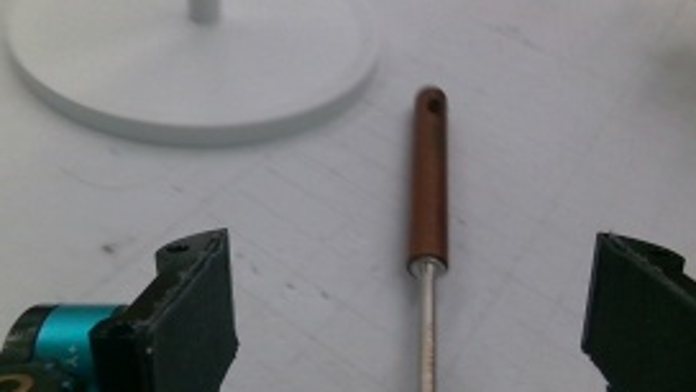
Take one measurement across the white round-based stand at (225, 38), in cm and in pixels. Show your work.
Physical size ≈ 19.8 cm
Edge pixels: (8, 38), (374, 38)
Size in pixels = 374 − 8 = 366 px
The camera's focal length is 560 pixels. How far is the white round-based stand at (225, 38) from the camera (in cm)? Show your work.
Depth = focal length × physical size / size in pixels = 560 × 19.8 / 366 = 30.3 cm
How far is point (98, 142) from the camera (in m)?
0.262
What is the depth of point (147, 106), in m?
0.266
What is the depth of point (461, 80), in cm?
33.9
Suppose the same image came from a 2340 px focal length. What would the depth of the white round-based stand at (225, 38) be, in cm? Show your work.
Depth = focal length × physical size / size in pixels = 2340 × 19.8 / 366 = 126.6 cm
